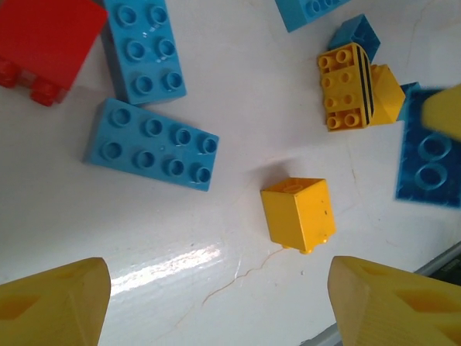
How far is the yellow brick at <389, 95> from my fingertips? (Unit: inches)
8.9
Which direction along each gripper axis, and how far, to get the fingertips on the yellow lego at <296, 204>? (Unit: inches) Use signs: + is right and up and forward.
(1.9, -1.3, 3.4)
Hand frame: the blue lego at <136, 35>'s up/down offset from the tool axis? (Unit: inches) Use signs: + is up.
2.5
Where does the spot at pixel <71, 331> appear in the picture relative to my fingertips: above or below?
below
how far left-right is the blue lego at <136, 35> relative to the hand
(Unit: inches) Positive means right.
-1.5
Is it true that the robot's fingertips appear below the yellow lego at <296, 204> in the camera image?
yes
